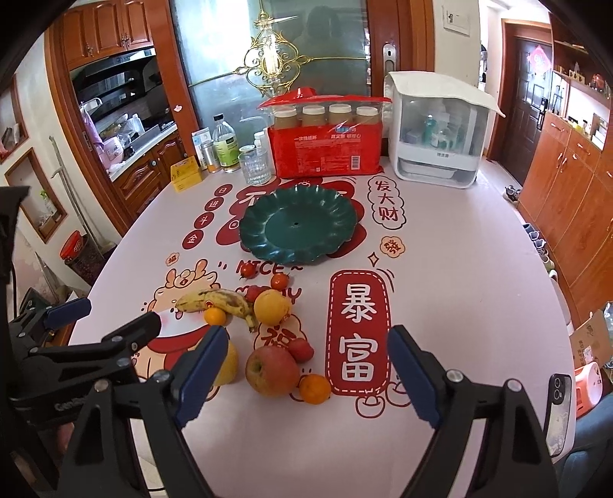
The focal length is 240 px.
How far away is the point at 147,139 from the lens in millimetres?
1265

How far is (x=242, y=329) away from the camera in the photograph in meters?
0.35

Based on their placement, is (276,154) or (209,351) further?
(276,154)

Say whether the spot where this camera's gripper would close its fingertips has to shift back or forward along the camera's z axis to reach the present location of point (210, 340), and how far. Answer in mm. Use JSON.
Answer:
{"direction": "back", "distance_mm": 29}

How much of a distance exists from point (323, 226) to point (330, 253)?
0.09 metres

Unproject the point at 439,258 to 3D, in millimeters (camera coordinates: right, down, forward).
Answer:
(250, -10, 395)

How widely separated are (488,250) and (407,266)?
0.21m

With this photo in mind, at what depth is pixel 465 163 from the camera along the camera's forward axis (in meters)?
0.46

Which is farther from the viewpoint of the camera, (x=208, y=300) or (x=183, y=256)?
(x=183, y=256)

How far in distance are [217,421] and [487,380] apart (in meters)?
0.40

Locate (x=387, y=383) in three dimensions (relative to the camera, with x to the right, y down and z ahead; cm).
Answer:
(10.8, 16.0, 27.2)

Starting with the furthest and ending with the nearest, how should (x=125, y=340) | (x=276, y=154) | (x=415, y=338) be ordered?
(x=276, y=154) > (x=415, y=338) > (x=125, y=340)

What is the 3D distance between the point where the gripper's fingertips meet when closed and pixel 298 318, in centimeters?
22.6

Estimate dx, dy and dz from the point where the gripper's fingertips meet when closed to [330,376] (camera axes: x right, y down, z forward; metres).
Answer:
(0.030, 0.115, 0.159)

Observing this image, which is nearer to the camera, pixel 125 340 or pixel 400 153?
pixel 125 340

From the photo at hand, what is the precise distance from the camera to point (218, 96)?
23.37 inches

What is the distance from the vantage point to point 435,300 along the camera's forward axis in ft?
1.12

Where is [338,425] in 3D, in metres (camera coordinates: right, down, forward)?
(0.040, 0.205, 0.244)

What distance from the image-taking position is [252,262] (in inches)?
16.96

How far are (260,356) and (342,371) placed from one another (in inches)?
4.44

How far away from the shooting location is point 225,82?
556 mm

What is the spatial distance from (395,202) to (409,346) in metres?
0.48

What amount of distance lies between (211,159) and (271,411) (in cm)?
73.7

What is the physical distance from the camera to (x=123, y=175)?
1084mm

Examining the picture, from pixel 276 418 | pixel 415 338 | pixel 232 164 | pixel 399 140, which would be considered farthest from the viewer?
pixel 232 164

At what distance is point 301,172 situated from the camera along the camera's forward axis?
1.935 feet

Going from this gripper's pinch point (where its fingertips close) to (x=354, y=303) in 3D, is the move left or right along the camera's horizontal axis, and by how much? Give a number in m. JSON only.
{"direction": "right", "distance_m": 0.072}
